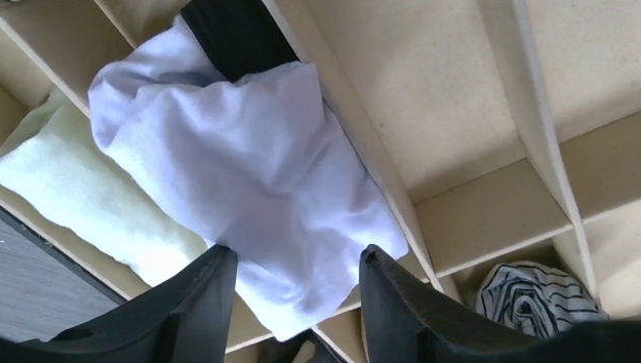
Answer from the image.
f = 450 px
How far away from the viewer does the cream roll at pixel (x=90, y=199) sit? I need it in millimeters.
around 147 mm
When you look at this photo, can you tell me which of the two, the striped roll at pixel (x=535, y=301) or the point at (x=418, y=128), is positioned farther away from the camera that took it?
the striped roll at pixel (x=535, y=301)
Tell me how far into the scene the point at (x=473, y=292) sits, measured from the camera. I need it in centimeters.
around 25.1 cm
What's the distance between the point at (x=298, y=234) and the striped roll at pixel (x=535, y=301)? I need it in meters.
around 0.148 m
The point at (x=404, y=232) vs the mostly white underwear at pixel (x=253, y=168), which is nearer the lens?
the mostly white underwear at pixel (x=253, y=168)
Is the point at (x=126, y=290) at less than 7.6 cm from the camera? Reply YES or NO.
NO
